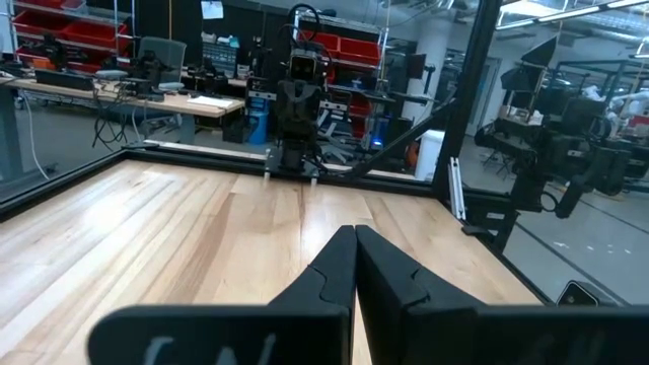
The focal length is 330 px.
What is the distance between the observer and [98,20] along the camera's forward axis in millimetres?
3543

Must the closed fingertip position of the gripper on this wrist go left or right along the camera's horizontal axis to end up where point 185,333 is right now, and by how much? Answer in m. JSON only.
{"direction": "left", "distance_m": 0.026}

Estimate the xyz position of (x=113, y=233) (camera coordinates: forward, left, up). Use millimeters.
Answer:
(438, 288, -65)

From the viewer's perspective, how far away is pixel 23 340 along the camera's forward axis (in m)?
0.27

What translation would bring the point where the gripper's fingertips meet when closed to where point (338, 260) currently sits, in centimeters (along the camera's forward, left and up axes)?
(-3.1, 0.7, 0.1)

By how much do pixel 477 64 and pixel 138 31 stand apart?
4267 millimetres

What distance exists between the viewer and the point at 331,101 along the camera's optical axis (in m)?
0.60

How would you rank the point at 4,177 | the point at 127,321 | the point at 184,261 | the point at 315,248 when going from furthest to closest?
1. the point at 4,177
2. the point at 315,248
3. the point at 184,261
4. the point at 127,321

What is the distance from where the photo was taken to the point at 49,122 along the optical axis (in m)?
3.48

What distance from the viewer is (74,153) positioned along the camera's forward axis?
2.82m

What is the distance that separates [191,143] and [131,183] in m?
1.82

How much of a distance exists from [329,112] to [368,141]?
3328mm

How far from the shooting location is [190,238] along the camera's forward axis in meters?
0.46

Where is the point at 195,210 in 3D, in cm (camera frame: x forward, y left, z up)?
(54.0, 21.8, -4.1)

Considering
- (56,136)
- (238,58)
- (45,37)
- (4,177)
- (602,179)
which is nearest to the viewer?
(602,179)

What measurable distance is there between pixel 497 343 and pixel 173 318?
1.40 inches

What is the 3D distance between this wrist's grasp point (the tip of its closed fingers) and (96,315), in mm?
317

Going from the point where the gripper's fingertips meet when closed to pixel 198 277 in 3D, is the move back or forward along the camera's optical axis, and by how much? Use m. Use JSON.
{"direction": "forward", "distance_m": 0.273}

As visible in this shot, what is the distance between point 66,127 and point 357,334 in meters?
4.21

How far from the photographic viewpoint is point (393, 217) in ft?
2.13

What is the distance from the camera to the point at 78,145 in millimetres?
3015

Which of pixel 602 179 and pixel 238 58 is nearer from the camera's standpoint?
pixel 602 179

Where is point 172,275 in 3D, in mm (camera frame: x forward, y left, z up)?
(379, 179, -105)

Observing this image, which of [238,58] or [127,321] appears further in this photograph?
[238,58]

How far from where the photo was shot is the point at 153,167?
689mm

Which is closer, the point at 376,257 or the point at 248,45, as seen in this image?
the point at 376,257

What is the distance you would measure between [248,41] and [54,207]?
155.30 inches
